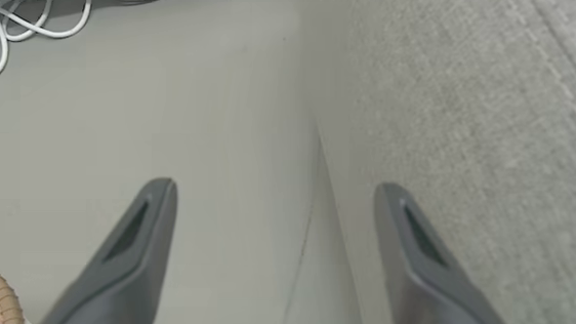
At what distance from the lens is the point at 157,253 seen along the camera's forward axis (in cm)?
8.8

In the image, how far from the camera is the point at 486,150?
0.455ft

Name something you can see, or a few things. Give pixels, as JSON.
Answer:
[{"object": "coiled white cable", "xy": [15, 27]}]

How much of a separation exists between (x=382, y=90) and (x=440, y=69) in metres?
0.039

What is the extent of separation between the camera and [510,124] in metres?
0.133

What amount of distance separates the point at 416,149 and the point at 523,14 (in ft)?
0.173

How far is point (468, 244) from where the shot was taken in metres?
0.141

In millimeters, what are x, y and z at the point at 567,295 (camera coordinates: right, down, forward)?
(62, 30, 111)

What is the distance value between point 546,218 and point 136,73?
23.04 inches

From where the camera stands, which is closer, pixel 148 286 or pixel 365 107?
pixel 148 286

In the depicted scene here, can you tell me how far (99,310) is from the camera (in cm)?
7.4

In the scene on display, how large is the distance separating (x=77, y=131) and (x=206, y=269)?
0.807ft

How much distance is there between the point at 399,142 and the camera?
7.21 inches

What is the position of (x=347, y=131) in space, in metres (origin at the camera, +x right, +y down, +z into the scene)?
(0.029, -0.015, 0.250)

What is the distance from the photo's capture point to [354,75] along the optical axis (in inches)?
9.11

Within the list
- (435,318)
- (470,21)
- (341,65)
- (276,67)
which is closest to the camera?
(435,318)

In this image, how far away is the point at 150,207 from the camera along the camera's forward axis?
94 mm

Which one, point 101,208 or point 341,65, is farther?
point 101,208
